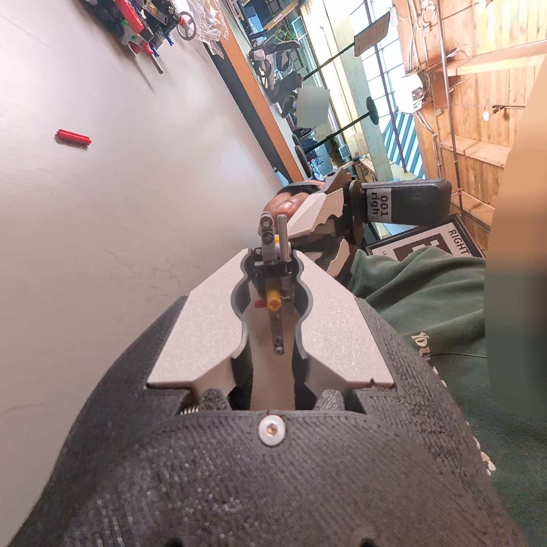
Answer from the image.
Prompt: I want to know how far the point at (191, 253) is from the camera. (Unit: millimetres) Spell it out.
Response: One hundred eighty millimetres

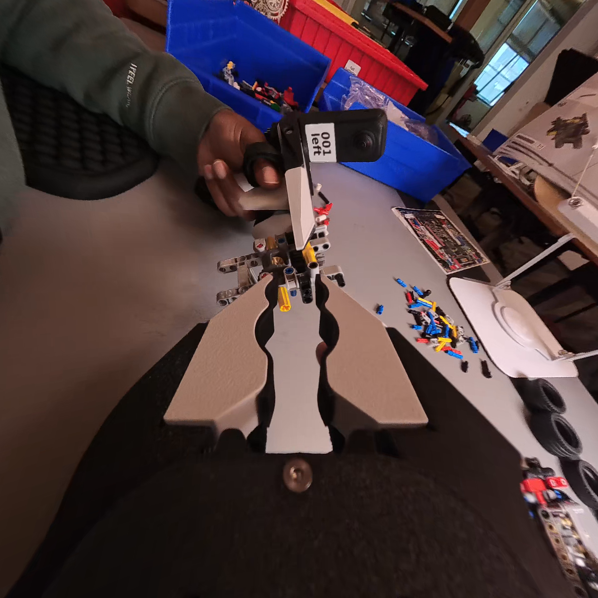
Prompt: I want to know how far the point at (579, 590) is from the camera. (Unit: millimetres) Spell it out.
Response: One hundred sixty-nine millimetres

